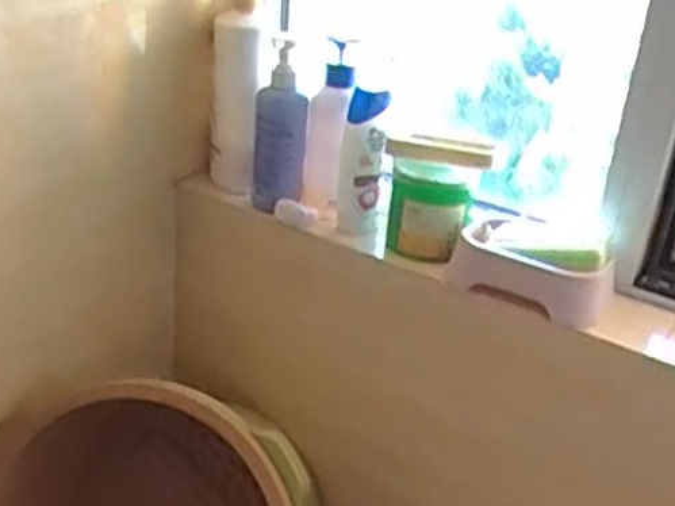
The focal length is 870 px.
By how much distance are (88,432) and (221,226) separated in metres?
0.30

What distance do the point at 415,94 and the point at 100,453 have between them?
55.8 centimetres

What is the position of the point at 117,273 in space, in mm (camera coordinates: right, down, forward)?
(-306, 29, 1194)

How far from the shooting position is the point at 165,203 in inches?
47.75

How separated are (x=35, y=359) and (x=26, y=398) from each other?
0.160 ft

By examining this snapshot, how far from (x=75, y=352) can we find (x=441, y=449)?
19.16 inches

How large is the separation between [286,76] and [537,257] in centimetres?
36.5

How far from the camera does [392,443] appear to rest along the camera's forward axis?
1.17 meters

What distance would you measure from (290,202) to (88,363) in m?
0.32

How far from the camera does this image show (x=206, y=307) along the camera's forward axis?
1.23 meters

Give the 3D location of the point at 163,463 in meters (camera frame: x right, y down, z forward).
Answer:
(-0.213, 0.256, 1.052)

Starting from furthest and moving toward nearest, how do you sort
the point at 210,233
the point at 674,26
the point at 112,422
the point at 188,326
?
the point at 188,326
the point at 210,233
the point at 112,422
the point at 674,26

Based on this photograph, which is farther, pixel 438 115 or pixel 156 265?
pixel 156 265

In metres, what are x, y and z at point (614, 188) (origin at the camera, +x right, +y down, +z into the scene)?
(0.284, -0.066, 0.896)

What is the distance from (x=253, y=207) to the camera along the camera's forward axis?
3.538 feet

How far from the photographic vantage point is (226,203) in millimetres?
1069

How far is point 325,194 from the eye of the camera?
1.08m

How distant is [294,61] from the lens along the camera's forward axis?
39.33 inches

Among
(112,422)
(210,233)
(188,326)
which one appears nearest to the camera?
(112,422)

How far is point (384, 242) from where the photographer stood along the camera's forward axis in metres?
1.02

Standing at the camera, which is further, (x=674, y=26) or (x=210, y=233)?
(x=210, y=233)

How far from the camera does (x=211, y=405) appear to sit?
88.9 cm
